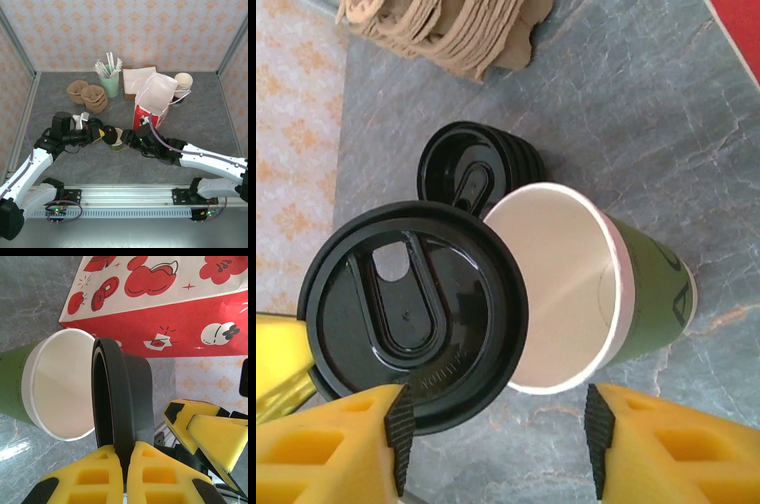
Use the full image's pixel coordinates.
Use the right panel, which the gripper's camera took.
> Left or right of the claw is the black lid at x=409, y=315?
left
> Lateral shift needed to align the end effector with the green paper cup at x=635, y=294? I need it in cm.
right 5.1
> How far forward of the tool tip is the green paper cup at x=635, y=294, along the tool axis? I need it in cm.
6.3
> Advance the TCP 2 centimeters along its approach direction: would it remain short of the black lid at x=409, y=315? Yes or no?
yes
